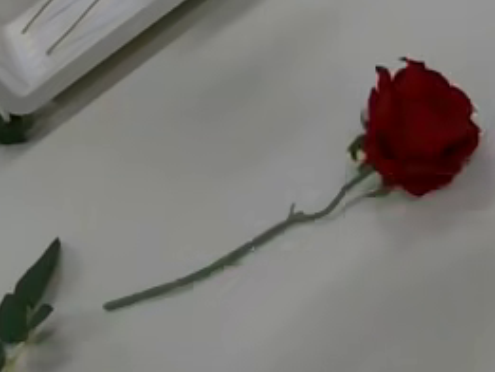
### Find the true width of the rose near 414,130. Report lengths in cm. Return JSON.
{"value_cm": 7.5}

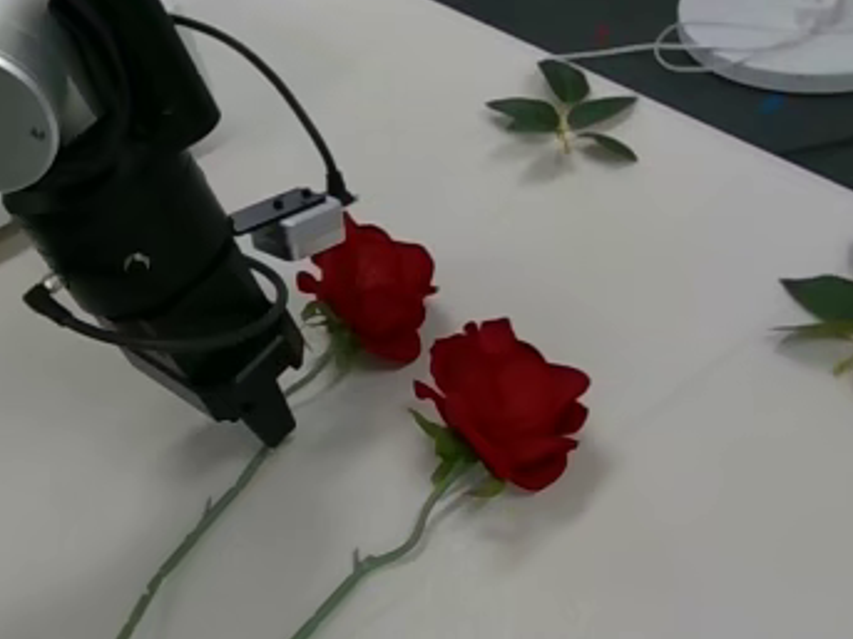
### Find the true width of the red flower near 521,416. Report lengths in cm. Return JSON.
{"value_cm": 6.1}

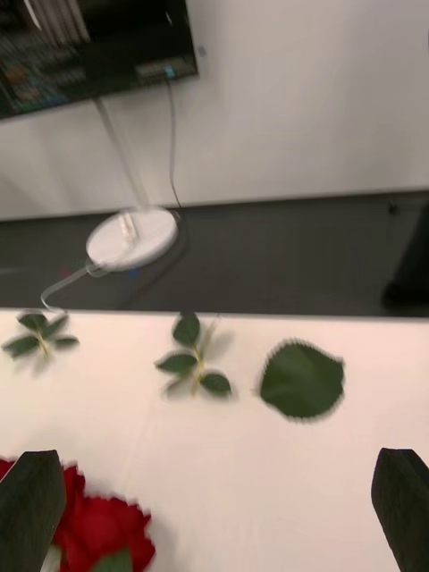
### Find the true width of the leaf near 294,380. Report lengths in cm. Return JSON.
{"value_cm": 8.4}

